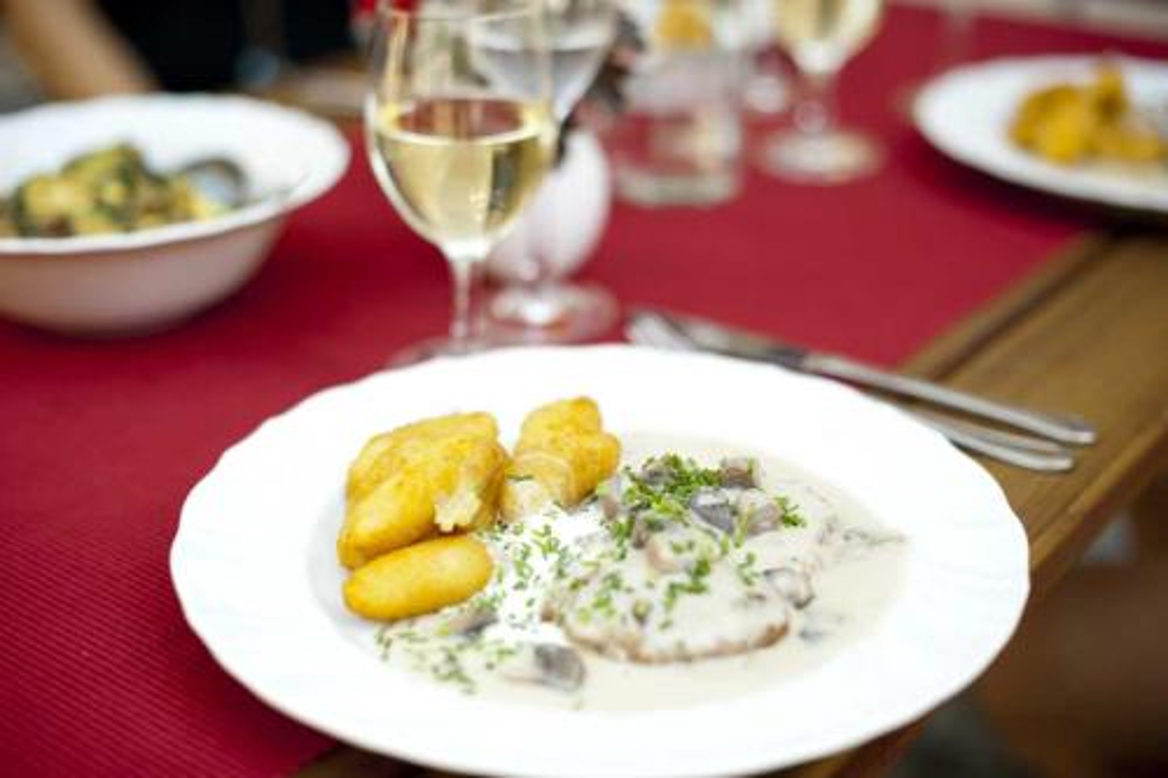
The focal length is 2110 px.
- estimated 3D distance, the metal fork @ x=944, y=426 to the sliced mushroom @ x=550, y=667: 9.5 inches
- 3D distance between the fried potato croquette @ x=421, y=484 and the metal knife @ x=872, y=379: 9.2 inches
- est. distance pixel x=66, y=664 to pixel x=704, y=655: 8.2 inches
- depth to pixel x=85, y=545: 29.3 inches
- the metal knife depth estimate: 32.9 inches
